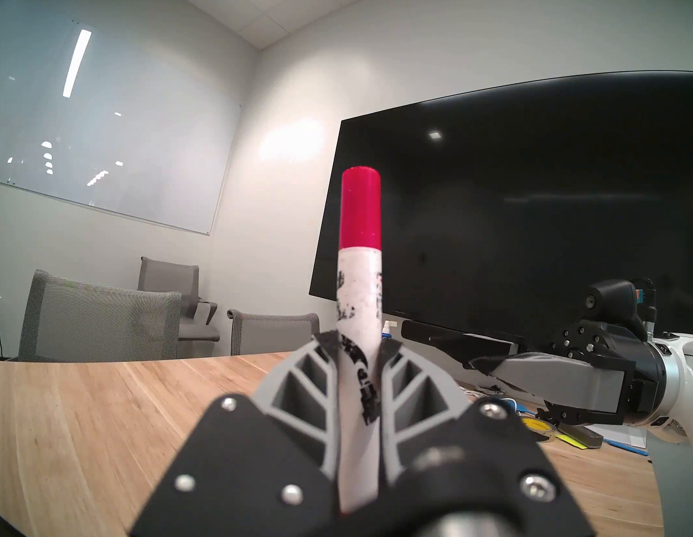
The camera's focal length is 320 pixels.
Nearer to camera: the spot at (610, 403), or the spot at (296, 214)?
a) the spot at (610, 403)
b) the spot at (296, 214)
a
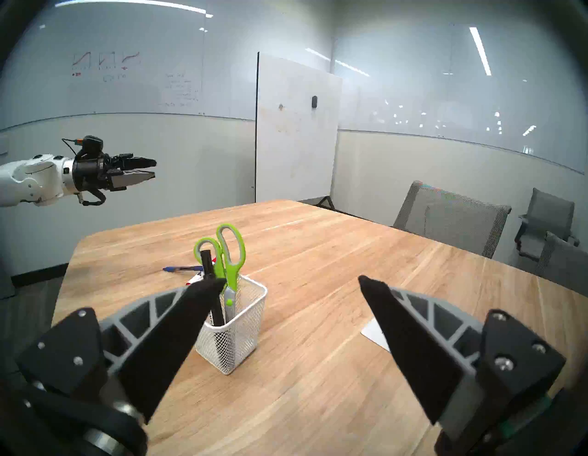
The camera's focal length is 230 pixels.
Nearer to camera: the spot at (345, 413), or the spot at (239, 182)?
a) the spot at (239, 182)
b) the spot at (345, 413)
b
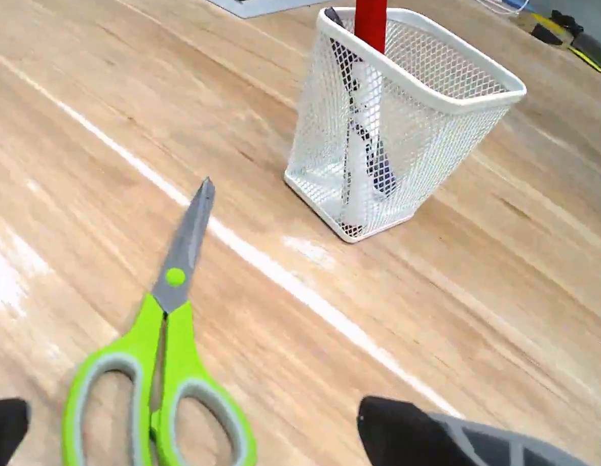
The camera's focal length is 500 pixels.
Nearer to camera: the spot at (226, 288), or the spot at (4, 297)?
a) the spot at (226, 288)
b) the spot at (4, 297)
b
